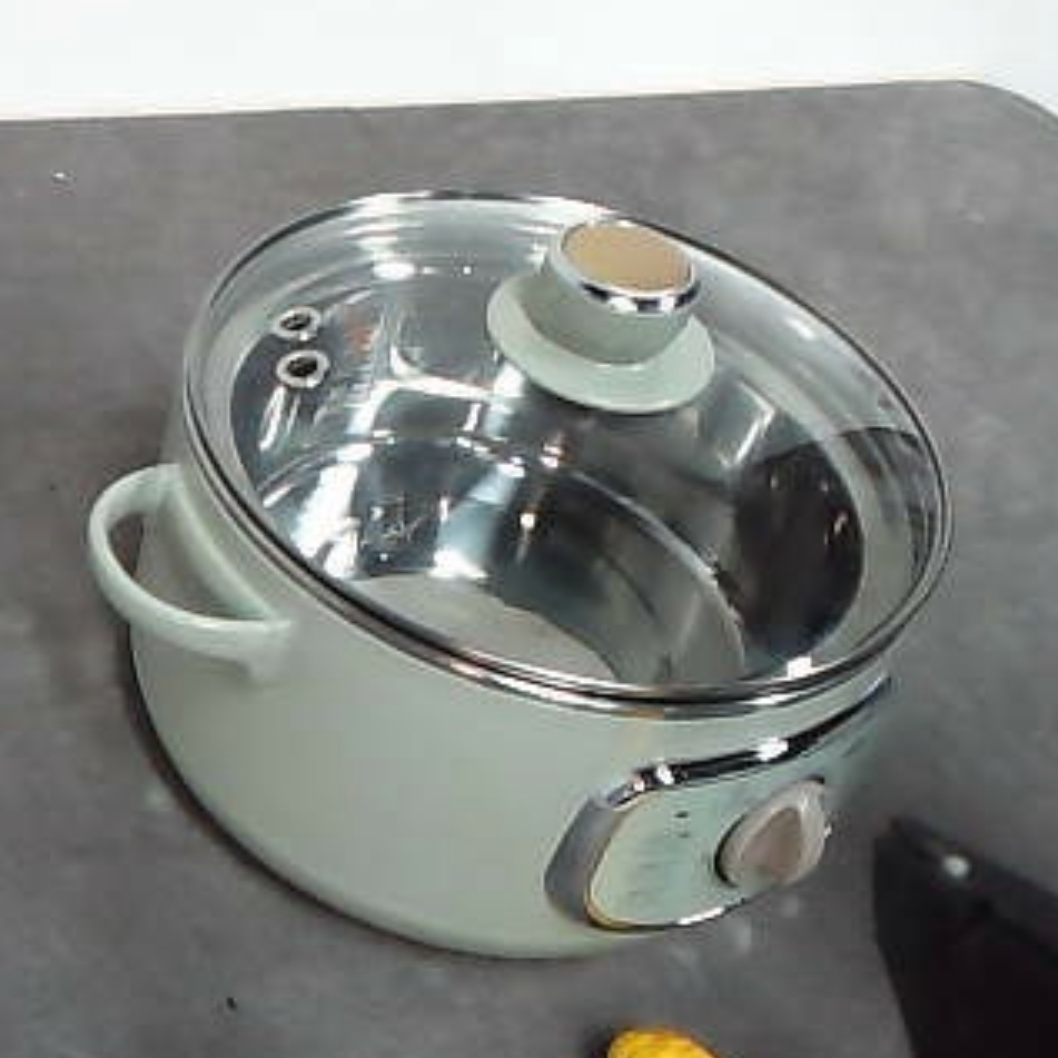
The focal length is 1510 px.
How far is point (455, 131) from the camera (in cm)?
91.3
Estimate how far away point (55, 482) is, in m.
0.61
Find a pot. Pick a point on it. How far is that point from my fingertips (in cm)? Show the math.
Where the fingertips would meet: pixel (367, 879), depth ~ 13.3 cm
Pot: pixel (539, 555), depth ~ 59.3 cm
Forward = object depth - fingertip depth = 59.3 - 13.3 = 46.0 cm
Right of the fingertips ~ 6.7 cm
Down from the fingertips ~ -3.4 cm
Distance = sqrt(forward**2 + right**2 + down**2) = sqrt(46.0**2 + 6.7**2 + (-3.4)**2) = 46.6 cm
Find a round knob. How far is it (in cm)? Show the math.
Position in the image: (779, 839)
Opposite edges: (735, 884), (823, 797)
Apparent size = sqrt((823 - 735)**2 + (884 - 797)**2) = 124 px
Physical size ~ 3.5 cm
Depth = focal length * physical size / apparent size = 1510 * 3.5 / 124 = 42.6 cm
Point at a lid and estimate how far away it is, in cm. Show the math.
Position in the image: (549, 385)
Opposite edges: (216, 298), (917, 603)
Apparent size = sqrt((917 - 216)**2 + (603 - 298)**2) = 764 px
Physical size ~ 23.1 cm
Depth = focal length * physical size / apparent size = 1510 * 23.1 / 764 = 45.7 cm
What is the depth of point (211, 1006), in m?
0.46
